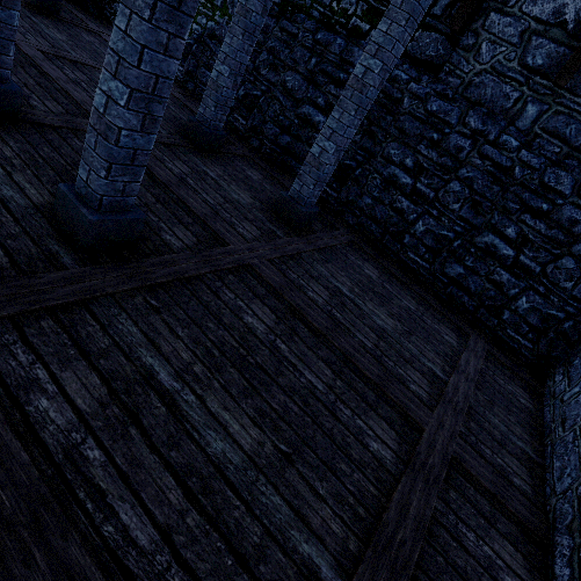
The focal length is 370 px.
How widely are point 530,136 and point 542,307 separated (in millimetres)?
2925

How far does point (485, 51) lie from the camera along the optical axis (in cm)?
602

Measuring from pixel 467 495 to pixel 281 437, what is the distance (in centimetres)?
184

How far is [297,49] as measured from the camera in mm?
7764

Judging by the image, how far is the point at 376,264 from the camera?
6.59 meters

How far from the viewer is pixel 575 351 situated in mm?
5782

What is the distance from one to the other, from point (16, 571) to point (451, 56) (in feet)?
26.9

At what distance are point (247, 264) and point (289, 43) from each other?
20.2 feet

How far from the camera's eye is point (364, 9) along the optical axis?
7.12 meters

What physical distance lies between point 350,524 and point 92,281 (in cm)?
268

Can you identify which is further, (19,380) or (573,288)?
(573,288)

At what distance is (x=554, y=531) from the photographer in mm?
3306

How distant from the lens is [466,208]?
250 inches

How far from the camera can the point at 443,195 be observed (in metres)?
6.51

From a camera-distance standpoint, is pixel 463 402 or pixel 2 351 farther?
pixel 463 402

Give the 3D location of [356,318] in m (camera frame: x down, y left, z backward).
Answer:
(0.35, -0.87, -4.77)

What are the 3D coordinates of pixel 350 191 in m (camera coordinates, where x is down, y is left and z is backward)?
(-2.02, -1.25, -7.42)

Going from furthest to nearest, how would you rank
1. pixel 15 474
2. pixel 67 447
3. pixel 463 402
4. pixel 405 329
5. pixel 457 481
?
pixel 405 329 > pixel 463 402 > pixel 457 481 > pixel 67 447 > pixel 15 474

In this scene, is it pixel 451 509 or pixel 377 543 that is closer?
pixel 377 543

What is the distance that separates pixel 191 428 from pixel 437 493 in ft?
6.88

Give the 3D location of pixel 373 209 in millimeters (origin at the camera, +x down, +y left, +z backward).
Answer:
(-1627, -1687, -7222)

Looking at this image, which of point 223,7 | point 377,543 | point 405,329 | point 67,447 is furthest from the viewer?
point 223,7

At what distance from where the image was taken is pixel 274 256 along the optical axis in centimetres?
493
